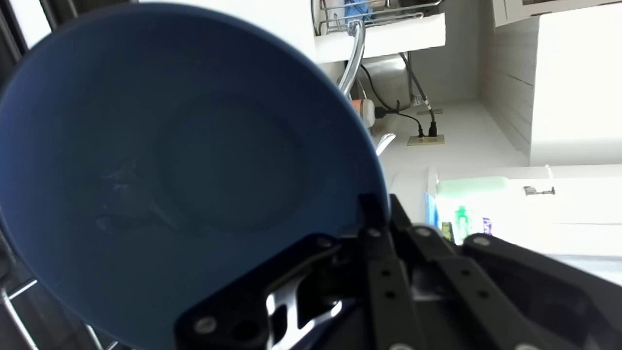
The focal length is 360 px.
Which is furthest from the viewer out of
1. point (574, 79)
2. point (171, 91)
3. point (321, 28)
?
point (321, 28)

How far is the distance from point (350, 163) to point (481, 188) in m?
0.577

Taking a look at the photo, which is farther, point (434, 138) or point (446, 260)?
point (434, 138)

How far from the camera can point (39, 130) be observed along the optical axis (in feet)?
0.494

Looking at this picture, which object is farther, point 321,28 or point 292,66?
point 321,28

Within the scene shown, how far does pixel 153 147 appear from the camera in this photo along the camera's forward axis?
7.26 inches

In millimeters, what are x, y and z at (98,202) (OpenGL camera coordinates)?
(-109, -13, -182)

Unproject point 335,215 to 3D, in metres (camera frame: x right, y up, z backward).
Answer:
(0.012, -0.020, -0.188)

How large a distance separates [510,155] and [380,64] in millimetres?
460

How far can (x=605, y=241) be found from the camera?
61.7cm

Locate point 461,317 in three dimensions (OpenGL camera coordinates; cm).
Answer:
(3.6, -3.4, -8.7)

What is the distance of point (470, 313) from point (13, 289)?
9.52 inches

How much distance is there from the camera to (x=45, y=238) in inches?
6.53

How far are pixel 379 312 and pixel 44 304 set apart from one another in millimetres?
232

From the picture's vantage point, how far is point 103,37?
0.130m

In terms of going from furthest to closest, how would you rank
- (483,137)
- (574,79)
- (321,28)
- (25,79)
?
1. (483,137)
2. (321,28)
3. (574,79)
4. (25,79)

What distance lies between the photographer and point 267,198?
7.97 inches

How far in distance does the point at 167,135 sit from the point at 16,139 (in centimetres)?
6.0

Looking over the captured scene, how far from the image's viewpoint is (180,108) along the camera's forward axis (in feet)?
0.577

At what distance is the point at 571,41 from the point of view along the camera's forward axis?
0.736 meters

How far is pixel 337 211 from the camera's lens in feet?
0.612

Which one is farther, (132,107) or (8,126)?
(132,107)

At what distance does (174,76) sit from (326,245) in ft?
0.339
